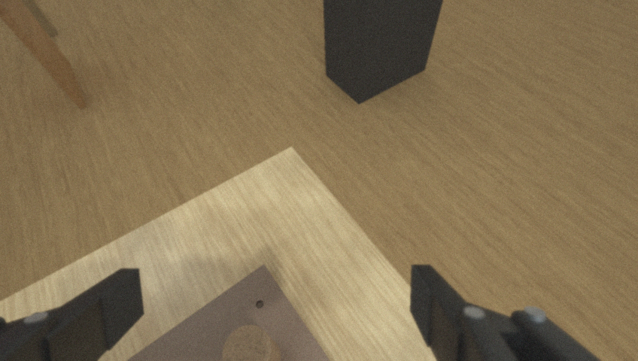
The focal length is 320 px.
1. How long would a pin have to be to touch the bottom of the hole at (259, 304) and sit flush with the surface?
5 mm
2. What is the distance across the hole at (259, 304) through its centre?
7 mm
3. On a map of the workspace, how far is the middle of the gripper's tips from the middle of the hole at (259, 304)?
60 mm
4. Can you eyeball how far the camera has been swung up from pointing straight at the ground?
35°
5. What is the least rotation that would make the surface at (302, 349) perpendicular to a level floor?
90°
